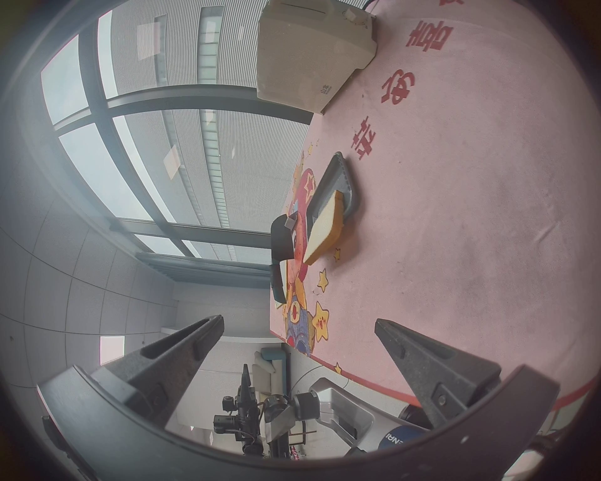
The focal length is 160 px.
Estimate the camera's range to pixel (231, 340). 2.932 m
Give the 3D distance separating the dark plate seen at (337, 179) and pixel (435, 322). 0.214 m
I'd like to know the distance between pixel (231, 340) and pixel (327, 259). 3.685 m
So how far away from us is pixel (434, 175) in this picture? 0.087 m
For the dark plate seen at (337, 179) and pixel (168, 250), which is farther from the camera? Pixel (168, 250)
